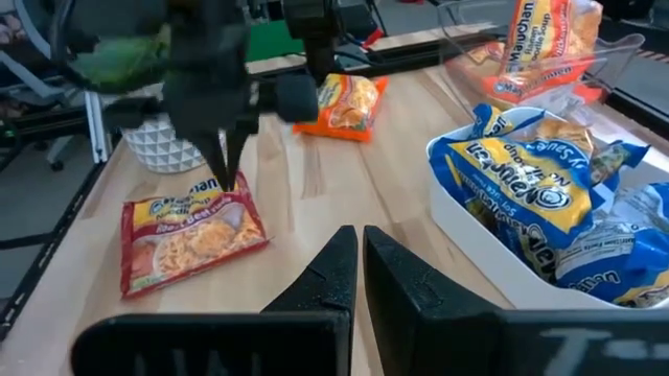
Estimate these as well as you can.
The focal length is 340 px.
Say which is nearer to the lens: the point at x=627, y=21 or the point at x=583, y=300.
Answer: The point at x=583, y=300 sits closer.
Given the point at x=585, y=269 and the point at x=50, y=93, return the one farther from the camera.
Answer: It would be the point at x=50, y=93.
What depth would a depth sensor at the camera report for the point at x=518, y=177? In m, please.
Answer: Around 0.247 m.
